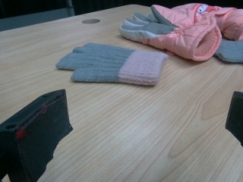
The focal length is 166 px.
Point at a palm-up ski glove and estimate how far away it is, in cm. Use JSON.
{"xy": [178, 32], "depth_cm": 26.8}
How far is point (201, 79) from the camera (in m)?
0.227
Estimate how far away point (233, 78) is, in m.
0.229
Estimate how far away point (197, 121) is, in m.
0.167
